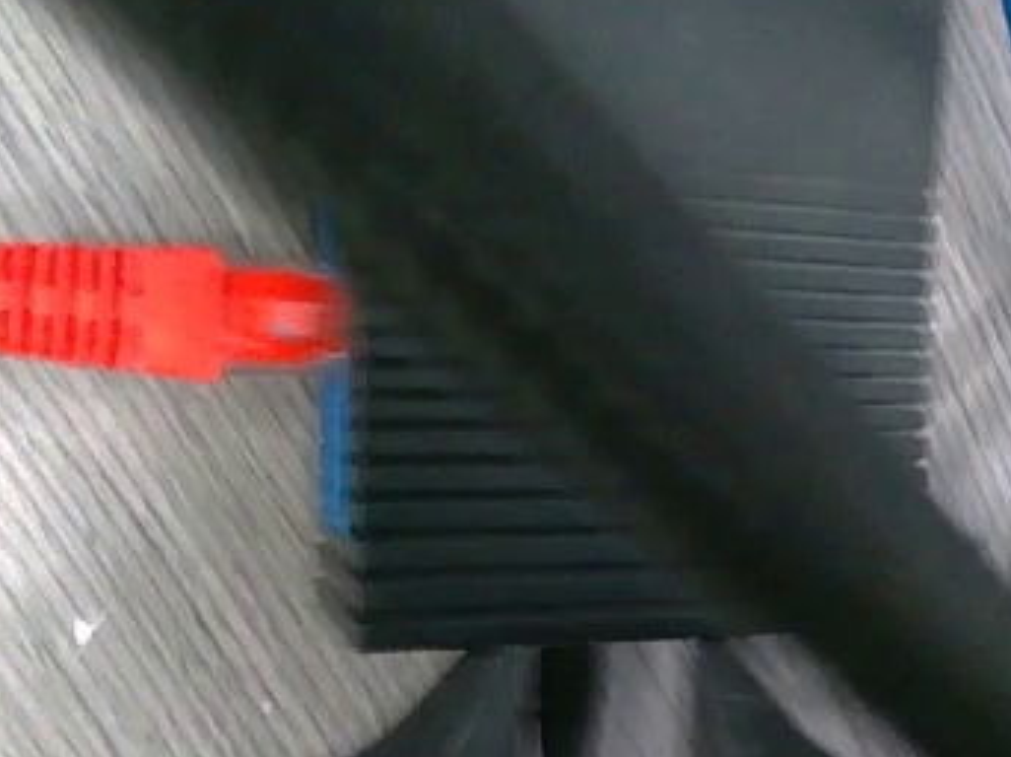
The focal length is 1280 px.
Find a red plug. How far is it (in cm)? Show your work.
Location: (172, 311)
Edges: (161, 373), (163, 246)
Size in the image = √((163 - 161)² + (373 - 246)²) = 127 px
True size ≈ 1.3 cm
Depth = focal length × true size / size in the image = 1280 × 1.3 / 127 = 13.1 cm
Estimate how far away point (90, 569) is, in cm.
14.4
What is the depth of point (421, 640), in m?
0.122
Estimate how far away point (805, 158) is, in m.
0.126
